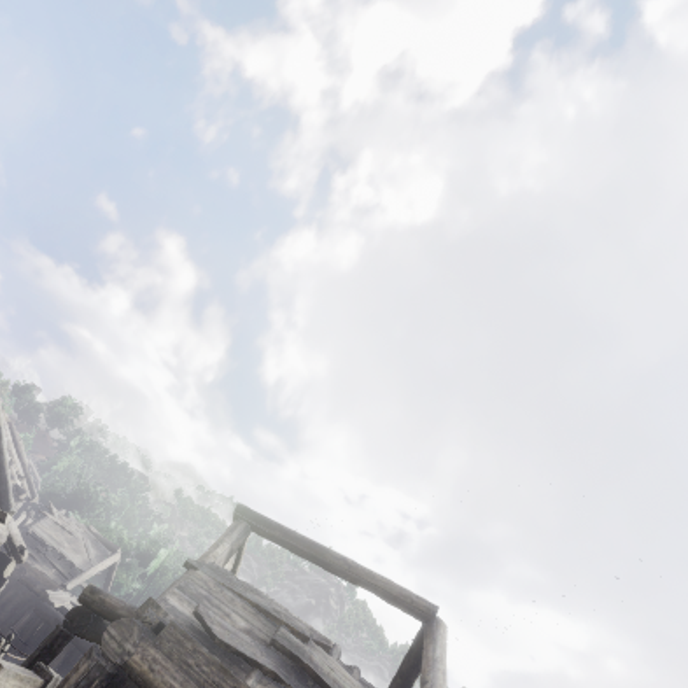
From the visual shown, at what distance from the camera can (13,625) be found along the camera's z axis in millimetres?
27677

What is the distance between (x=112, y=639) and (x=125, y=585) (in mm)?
35754

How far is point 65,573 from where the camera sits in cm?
3017

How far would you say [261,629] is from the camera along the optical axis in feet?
33.7

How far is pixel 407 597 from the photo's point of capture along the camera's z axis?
13.5 m

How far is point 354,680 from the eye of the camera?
10385 mm

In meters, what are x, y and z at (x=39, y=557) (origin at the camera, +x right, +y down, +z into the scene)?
(-15.88, 10.65, 30.07)

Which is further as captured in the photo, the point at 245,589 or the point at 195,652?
the point at 245,589

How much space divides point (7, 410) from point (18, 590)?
53348 millimetres

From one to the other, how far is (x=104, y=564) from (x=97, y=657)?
26.8 metres

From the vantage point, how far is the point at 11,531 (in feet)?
59.5

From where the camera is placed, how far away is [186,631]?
9.09 m

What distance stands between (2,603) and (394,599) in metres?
23.7

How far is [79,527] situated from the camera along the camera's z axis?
33938 millimetres

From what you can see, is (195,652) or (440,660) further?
(440,660)

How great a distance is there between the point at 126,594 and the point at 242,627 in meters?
38.8

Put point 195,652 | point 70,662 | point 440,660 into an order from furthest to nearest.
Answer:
point 70,662 > point 440,660 > point 195,652

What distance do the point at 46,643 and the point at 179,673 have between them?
5.83m

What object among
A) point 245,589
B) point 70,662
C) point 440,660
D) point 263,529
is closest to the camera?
point 245,589

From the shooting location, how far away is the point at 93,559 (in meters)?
32.2

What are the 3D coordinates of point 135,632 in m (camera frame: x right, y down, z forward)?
(-3.09, 4.08, 8.75)

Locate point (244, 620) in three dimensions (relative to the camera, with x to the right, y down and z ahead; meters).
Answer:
(-1.76, 4.53, 10.24)

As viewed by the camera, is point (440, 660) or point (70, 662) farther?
point (70, 662)
